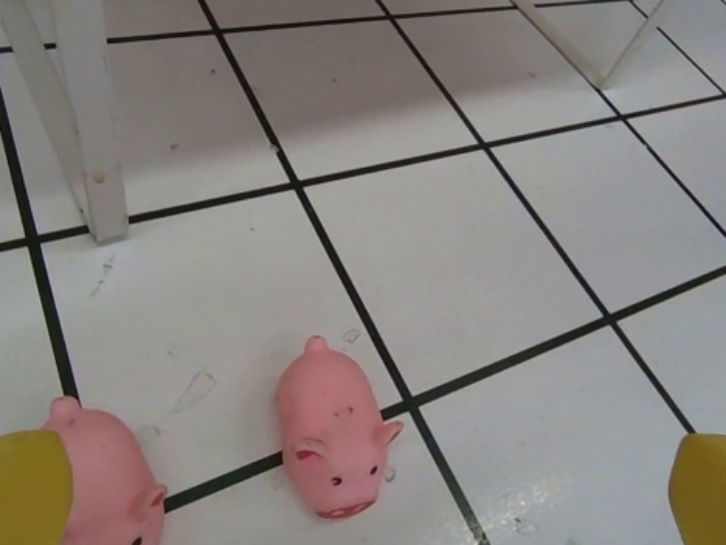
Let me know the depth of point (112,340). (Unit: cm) 19.8cm
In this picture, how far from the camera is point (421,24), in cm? 33.9cm
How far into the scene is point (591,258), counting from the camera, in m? 0.273m
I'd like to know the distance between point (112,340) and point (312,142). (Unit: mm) 121mm
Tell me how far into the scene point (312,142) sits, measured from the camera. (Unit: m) 0.268m
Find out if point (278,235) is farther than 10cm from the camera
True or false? true
